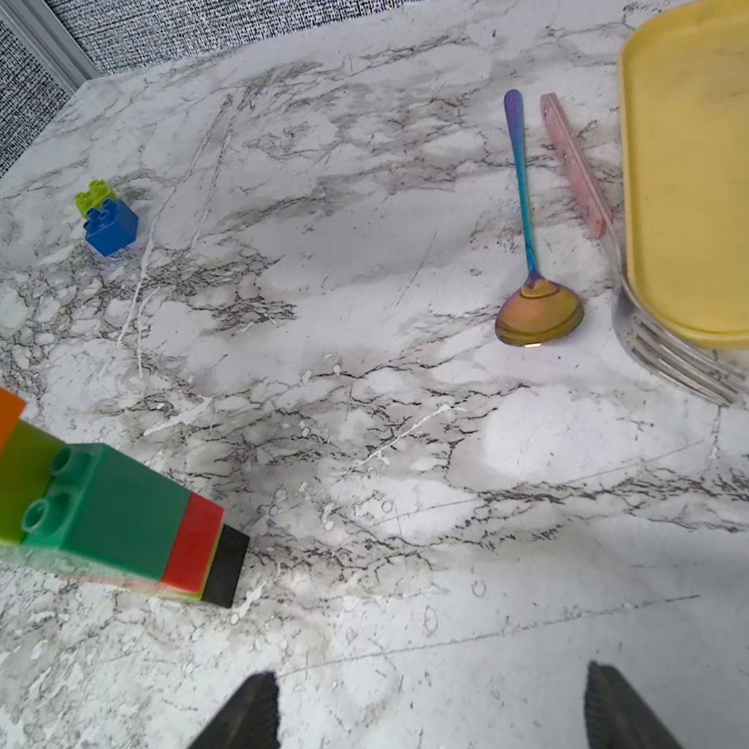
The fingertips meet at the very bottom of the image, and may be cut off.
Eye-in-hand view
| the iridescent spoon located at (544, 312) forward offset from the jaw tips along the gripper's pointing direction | 15.7 cm |
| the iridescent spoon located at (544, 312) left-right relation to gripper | right |
